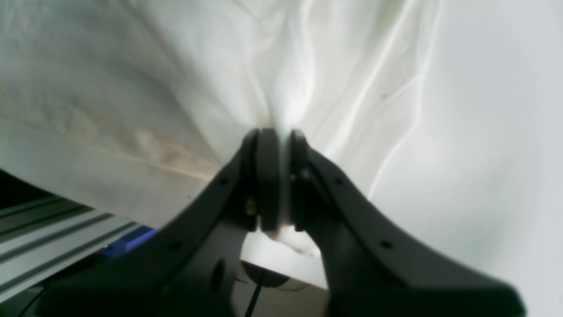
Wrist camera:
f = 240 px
When the point at (473, 131) and the point at (36, 209) are compared by camera distance, the farther is the point at (36, 209).
Of the point at (417, 267) and the point at (407, 79), the camera is closer to the point at (417, 267).
The point at (370, 235) is at a depth of 6.1 cm.
